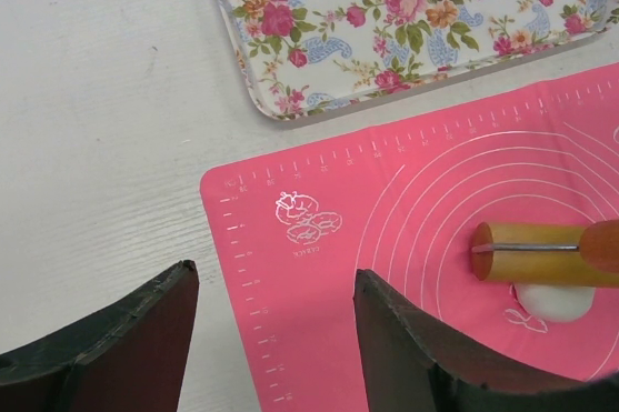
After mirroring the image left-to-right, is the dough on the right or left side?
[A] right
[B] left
B
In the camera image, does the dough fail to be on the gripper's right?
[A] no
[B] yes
A
